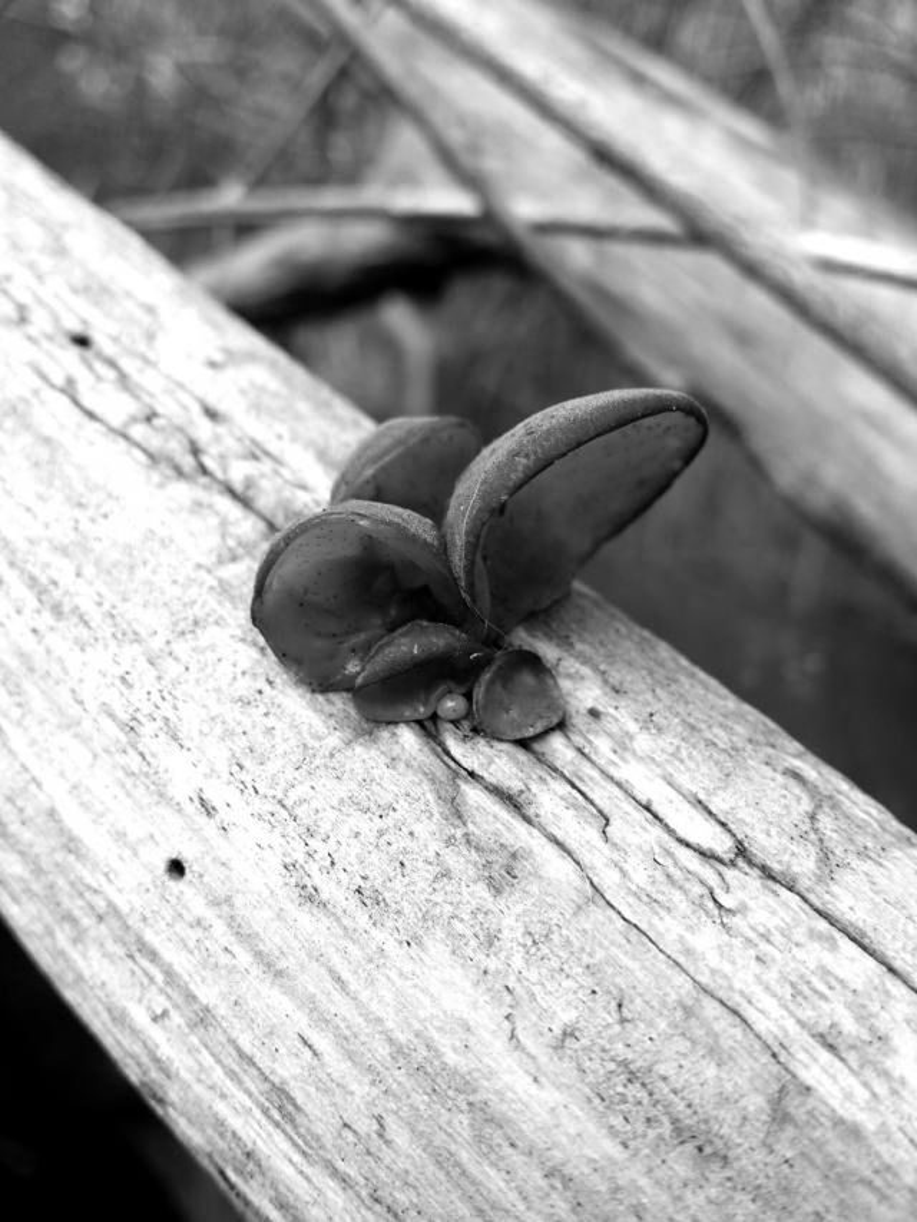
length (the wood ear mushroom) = 2 inches
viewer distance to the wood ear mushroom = 8 inches
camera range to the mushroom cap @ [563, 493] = 9 inches
